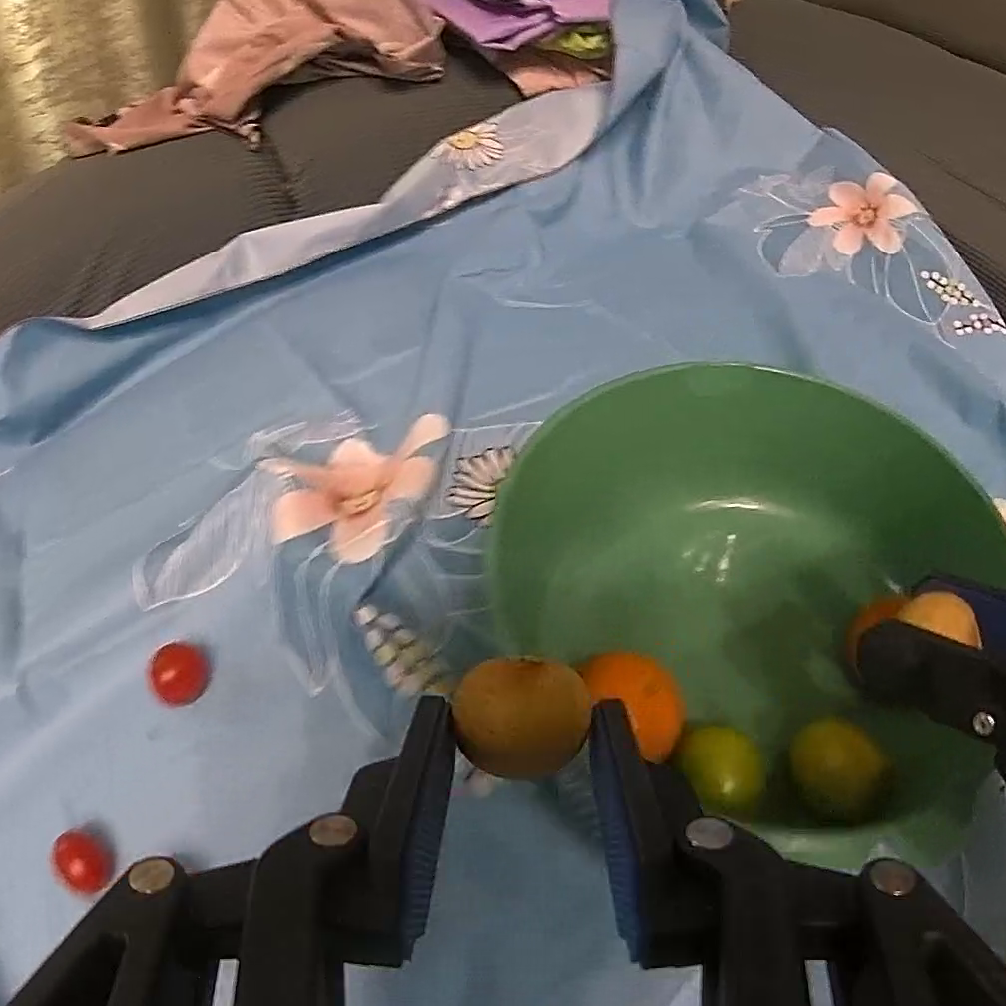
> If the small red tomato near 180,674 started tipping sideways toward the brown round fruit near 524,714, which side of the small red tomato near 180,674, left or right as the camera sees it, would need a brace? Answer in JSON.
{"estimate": "right"}
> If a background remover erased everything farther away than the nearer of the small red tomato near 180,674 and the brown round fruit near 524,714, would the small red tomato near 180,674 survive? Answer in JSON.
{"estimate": "no"}
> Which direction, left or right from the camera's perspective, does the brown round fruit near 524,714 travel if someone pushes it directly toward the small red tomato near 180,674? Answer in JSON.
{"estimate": "left"}
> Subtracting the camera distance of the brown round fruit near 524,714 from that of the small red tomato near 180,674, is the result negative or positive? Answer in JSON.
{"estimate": "positive"}
